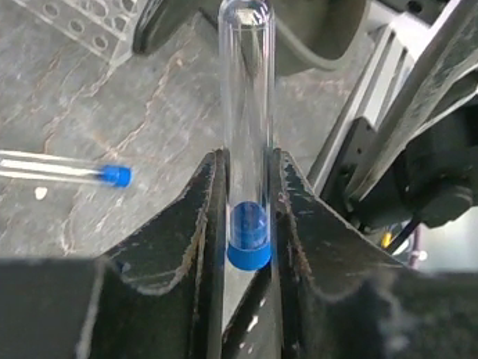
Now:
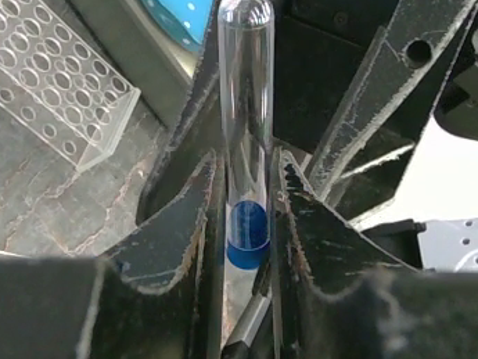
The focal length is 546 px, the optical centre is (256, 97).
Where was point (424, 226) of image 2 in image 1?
out of view
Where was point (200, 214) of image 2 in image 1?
on the gripper
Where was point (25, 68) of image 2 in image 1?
out of view
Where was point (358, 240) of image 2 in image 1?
on the gripper
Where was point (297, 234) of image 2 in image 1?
on the gripper
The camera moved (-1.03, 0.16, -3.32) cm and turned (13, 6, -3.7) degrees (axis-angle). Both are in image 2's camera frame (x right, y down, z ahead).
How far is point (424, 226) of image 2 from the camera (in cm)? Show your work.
Match in image 1: out of view, so can't triangulate
Depth by eye ≈ 45.3 cm
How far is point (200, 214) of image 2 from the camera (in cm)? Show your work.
Match in image 1: it moves with the camera, so can't triangulate
Depth by eye ≈ 9.9 cm
